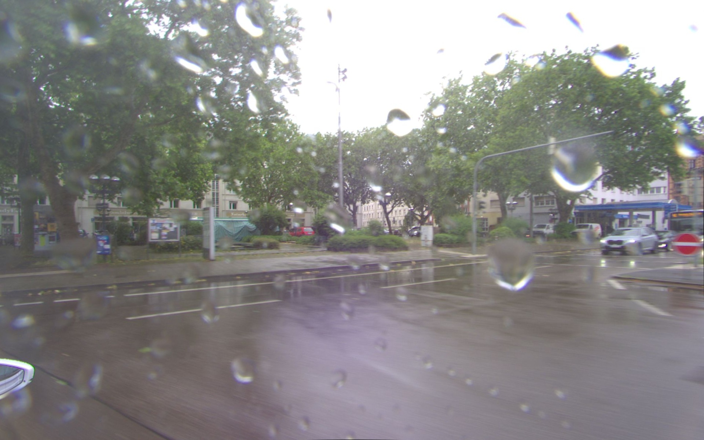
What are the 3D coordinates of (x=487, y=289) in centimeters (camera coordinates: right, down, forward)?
(355, 160, 946)

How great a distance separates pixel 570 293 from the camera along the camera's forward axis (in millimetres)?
8718

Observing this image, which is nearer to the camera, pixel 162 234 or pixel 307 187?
pixel 162 234

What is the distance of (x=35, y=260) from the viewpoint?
18.0m

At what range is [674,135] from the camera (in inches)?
1278

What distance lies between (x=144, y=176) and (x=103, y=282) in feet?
52.9

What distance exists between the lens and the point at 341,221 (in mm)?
24916

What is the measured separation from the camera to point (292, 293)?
30.3 ft

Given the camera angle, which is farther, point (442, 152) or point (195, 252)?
point (442, 152)

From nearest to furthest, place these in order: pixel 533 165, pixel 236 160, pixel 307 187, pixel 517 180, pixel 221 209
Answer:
pixel 236 160, pixel 517 180, pixel 533 165, pixel 307 187, pixel 221 209

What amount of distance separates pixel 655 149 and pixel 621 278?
31696 mm

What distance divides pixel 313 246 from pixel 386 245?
805 cm

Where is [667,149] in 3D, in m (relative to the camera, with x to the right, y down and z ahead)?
(28.37, -6.67, 32.46)

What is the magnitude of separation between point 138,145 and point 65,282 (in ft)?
57.5

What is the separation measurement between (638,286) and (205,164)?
154 ft

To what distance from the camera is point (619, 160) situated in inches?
1397

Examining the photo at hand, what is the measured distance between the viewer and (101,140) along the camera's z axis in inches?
1000

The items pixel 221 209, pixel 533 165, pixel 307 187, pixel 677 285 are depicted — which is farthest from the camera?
pixel 221 209

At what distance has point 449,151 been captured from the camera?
4616 cm

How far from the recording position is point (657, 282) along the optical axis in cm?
977

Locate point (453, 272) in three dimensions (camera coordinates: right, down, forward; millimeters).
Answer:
(7873, 3474, 28025)

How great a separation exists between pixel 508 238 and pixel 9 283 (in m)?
31.5

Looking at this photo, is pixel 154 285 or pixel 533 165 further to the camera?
pixel 533 165
